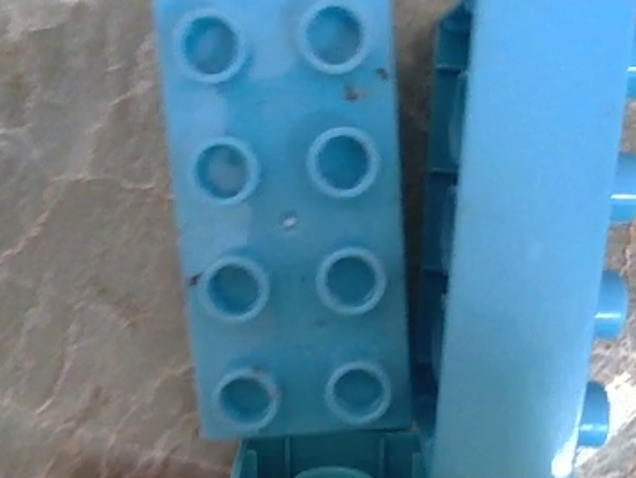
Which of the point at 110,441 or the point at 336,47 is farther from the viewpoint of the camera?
the point at 110,441

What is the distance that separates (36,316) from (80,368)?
12 mm

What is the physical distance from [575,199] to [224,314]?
0.158 ft

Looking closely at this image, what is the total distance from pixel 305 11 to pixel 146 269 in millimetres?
51

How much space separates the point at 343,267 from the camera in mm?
99

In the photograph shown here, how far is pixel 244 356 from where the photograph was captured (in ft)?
0.333

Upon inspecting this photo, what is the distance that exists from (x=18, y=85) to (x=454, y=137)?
0.070m

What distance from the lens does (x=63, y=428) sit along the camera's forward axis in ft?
0.409

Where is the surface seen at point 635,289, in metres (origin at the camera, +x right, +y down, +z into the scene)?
(0.054, 0.009, 0.120)

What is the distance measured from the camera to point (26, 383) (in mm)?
123

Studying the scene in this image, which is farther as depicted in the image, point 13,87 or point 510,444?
point 13,87

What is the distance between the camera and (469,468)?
0.091m

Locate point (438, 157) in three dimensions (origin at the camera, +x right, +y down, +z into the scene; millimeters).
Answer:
(19, -12, 112)

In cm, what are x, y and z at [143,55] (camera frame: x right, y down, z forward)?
(-2.8, -2.9, 11.6)

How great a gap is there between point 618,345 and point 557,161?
51mm

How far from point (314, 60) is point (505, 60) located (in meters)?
0.024

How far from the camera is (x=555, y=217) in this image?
0.087 meters

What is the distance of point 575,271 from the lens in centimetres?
8.8

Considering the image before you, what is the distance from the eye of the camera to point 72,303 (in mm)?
121

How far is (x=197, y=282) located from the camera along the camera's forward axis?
100 mm
